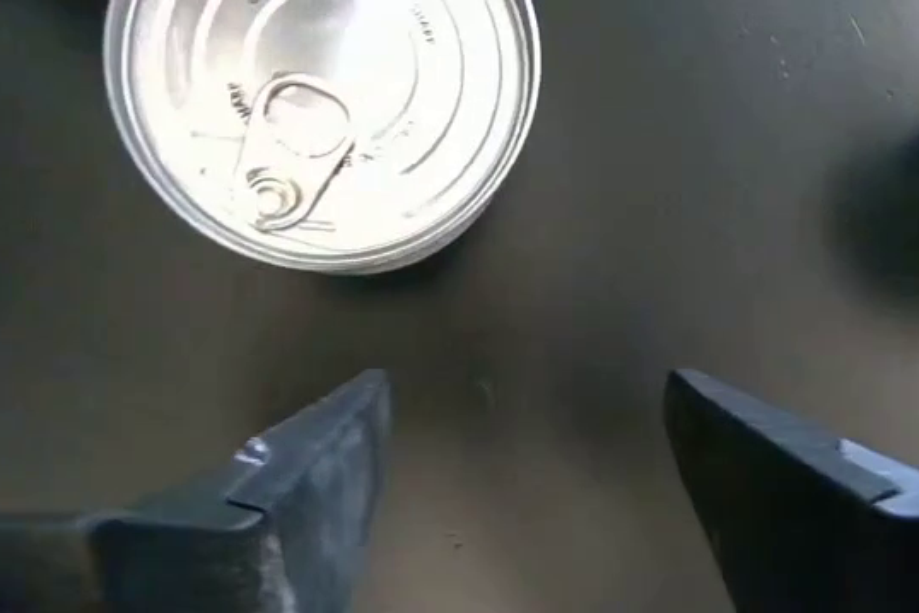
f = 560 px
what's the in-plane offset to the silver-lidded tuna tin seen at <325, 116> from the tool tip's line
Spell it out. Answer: Forty-three millimetres to the left, fifty-three millimetres up
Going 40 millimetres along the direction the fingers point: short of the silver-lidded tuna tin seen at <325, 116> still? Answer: Nope
